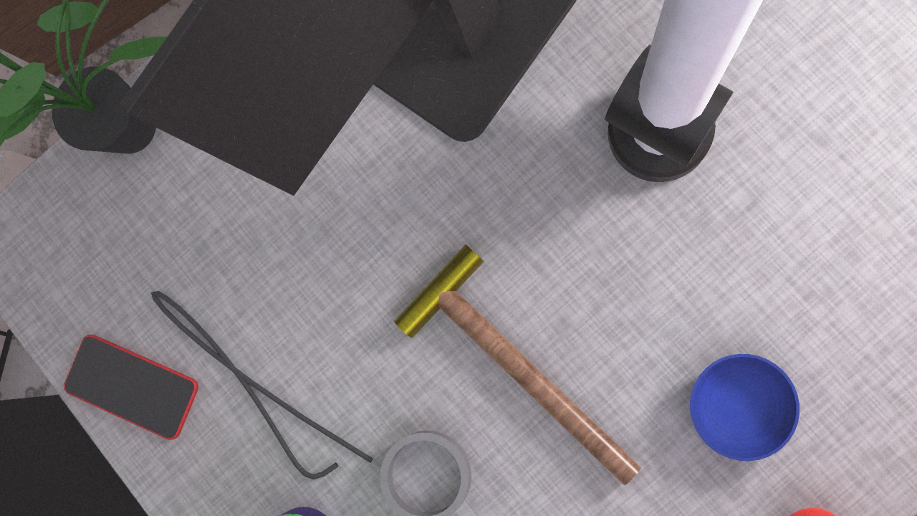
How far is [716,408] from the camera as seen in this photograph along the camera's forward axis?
0.903 m

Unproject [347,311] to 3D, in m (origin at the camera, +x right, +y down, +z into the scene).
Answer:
(-0.120, 0.057, 0.970)

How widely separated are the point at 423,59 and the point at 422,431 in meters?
0.396

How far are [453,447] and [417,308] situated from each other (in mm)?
146

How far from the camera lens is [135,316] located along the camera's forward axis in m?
1.003

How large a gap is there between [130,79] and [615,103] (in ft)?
1.843

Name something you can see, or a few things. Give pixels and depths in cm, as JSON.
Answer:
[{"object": "phone", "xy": [131, 387], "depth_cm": 98.8}, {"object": "bowl", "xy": [744, 407], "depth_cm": 90.0}]

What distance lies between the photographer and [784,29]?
93.2 centimetres

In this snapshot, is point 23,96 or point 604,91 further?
point 604,91

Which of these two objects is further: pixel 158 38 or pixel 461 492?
pixel 461 492

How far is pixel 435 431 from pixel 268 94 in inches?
16.50

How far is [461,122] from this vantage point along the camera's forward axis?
3.153 ft

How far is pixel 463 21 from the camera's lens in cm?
86.9

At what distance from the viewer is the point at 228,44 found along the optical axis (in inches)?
23.18

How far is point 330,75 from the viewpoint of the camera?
2.469 ft

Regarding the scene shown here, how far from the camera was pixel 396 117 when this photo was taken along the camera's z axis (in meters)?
0.982

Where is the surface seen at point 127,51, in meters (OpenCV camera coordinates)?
(-0.308, -0.192, 0.842)

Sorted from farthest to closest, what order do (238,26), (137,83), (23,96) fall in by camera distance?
1. (23,96)
2. (238,26)
3. (137,83)
